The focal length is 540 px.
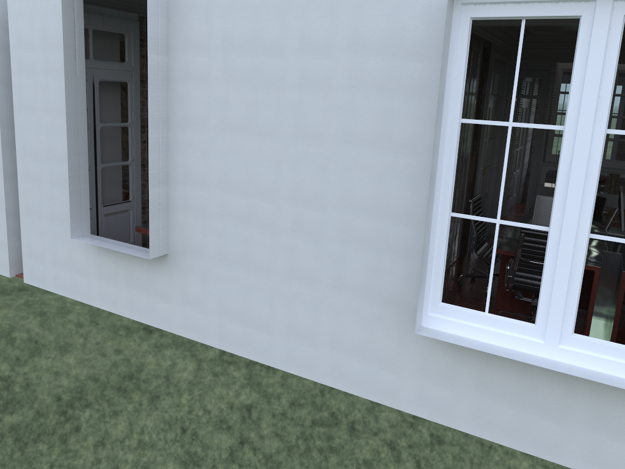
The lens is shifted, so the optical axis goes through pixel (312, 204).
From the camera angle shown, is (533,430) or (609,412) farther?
(533,430)

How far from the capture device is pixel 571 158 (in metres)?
2.81

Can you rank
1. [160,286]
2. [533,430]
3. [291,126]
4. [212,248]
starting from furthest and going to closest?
[160,286] > [212,248] > [291,126] > [533,430]

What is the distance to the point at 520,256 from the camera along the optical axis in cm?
470

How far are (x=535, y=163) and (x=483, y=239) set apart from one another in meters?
2.58

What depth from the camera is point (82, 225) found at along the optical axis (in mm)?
4857

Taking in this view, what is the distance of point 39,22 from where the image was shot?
483 cm

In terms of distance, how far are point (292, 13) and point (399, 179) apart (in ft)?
4.33

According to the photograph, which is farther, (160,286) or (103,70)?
(103,70)

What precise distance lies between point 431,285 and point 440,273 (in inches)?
3.8

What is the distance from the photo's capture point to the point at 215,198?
417 centimetres

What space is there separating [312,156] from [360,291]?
98 cm

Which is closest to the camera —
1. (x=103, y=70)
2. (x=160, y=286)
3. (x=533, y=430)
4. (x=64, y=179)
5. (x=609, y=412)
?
(x=609, y=412)

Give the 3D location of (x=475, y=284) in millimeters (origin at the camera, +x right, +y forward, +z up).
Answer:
(1878, 6217, -920)

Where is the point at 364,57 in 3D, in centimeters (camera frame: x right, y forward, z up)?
(33, 341, 93)

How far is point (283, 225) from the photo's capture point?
390 centimetres

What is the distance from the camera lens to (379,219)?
353 cm

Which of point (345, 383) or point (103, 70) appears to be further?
point (103, 70)

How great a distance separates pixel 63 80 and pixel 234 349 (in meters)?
2.79

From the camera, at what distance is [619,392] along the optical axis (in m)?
2.99

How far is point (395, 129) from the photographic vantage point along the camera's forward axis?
338 cm

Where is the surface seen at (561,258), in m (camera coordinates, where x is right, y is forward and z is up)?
(1.33, 2.90, -0.29)

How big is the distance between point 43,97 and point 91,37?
88 cm
